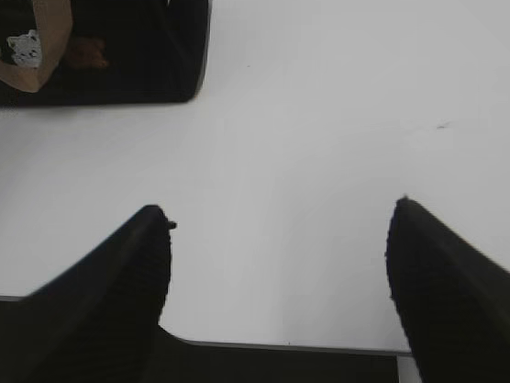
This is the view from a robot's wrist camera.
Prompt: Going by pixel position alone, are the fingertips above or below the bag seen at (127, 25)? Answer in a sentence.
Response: The fingertips appear below the bag seen at (127, 25) in the picture.

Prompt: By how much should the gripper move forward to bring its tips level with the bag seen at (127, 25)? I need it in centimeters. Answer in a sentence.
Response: The forward distance from the fingertips along the gripper's pointing direction to the bag seen at (127, 25) is 27.6 centimeters.

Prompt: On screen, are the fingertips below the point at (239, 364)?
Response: No.

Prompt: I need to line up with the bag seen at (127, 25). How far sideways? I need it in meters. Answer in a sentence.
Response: In the left-right direction, the bag seen at (127, 25) is displaced from the claw by 0.118 meters to the left.

